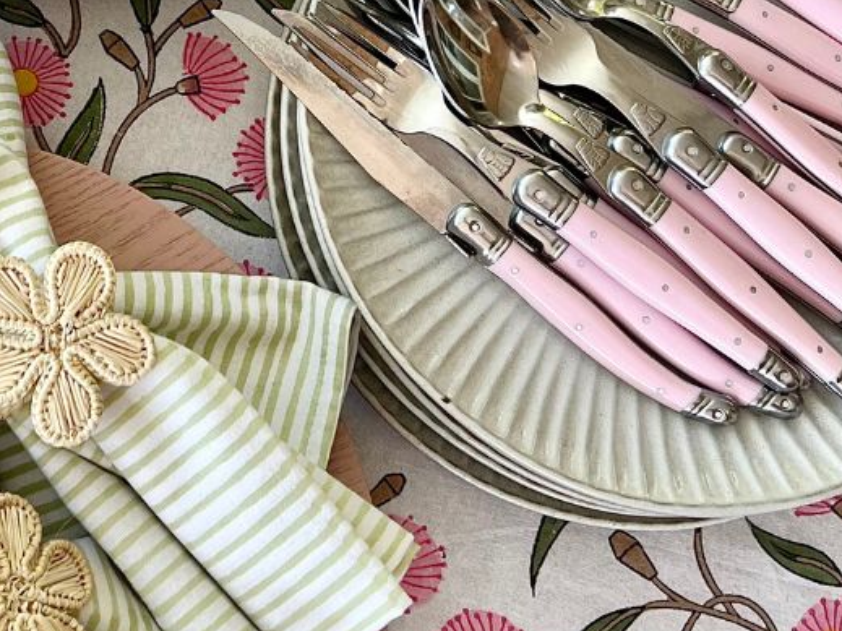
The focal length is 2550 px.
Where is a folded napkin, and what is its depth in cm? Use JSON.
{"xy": [31, 326], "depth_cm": 80.9}
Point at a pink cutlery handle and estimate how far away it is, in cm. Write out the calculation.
Location: (599, 334)
Opposite edges: (492, 253), (726, 419)
Size in the image = sqrt((726 - 492)^2 + (419 - 253)^2) = 287 px
True size: about 9.8 cm
Depth = focal length * true size / size in the image = 2550 * 9.8 / 287 = 87.1 cm
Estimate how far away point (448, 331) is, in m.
0.88
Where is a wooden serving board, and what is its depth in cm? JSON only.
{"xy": [130, 252], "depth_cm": 88.1}
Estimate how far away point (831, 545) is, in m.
0.93
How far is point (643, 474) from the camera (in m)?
0.86
